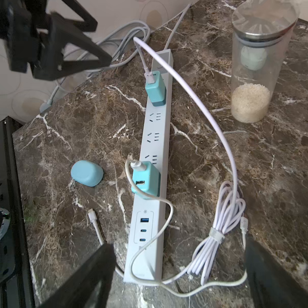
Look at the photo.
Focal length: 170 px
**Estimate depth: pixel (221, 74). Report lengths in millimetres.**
Somewhere near 356 millimetres.

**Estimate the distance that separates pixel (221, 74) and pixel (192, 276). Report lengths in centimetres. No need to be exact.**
35 centimetres or so.

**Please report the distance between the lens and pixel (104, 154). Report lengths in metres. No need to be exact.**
It's roughly 0.38 metres from the lens.

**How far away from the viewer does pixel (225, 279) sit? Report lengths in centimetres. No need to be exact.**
Pixel (225, 279) sits about 21 centimetres away.

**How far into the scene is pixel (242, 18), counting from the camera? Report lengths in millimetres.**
I'd say 180 millimetres.

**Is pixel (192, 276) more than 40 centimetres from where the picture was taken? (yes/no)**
no

